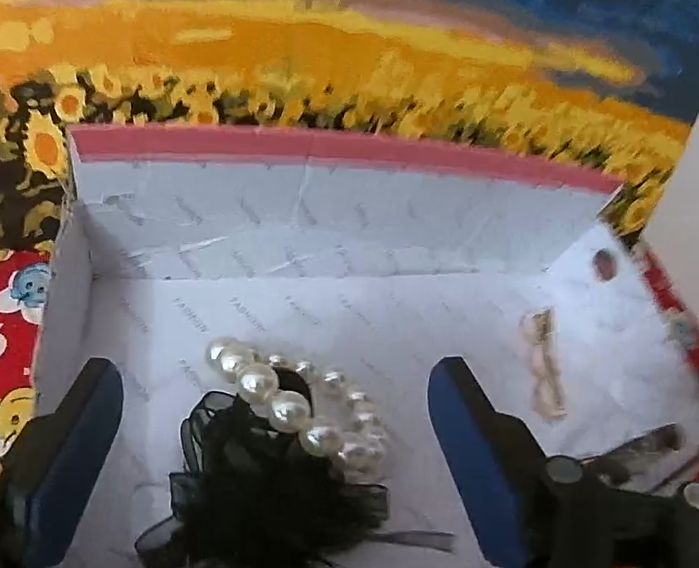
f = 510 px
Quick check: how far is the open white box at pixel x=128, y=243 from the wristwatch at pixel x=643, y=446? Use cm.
23.6 cm
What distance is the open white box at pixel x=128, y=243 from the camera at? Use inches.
8.4 in
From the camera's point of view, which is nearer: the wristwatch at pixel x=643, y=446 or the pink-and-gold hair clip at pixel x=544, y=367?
the wristwatch
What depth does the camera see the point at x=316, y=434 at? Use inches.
6.1 in
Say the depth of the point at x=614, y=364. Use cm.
26.5 cm
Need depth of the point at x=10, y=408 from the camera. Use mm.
170 mm
